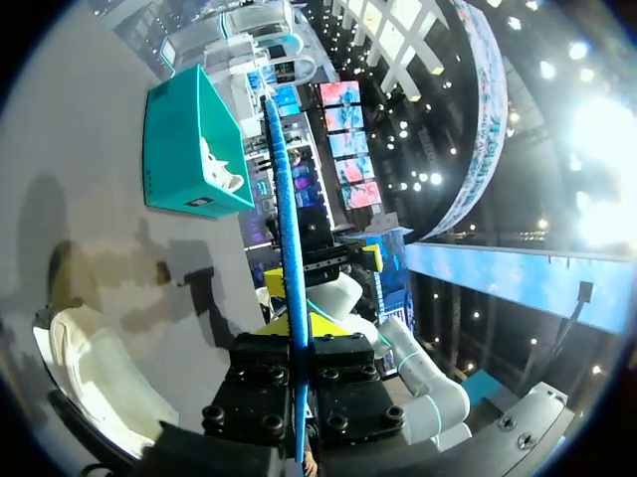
Query: Along the camera's optical axis, how much farther is the surface at x=419, y=317 than the insole at x=283, y=199, in meters? Digits only.
Result: 5.76
Query: Which is farther from the spot the photo was taken from, the shoe at x=228, y=181 or the surface at x=141, y=205?
Result: shoe at x=228, y=181
Query: From the camera's point of view, which is nearer: the surface at x=315, y=141 or the surface at x=457, y=278?
Result: surface at x=457, y=278
Query: Based on this photo, what's the distance between the shoe at x=228, y=181 and the insole at x=283, y=199, in meters? Digits only.
Result: 0.50
Query: Estimate how far from the lens the surface at x=440, y=174 is. (Unit: meters) Digits only.
Result: 4.02
Query: Checking: how far is the surface at x=462, y=308 from the surface at x=315, y=141, in meters? Digits only.
Result: 6.24
Query: Could you estimate how far the surface at x=462, y=308 is from the camera, in meters? Digits only.
Result: 4.04
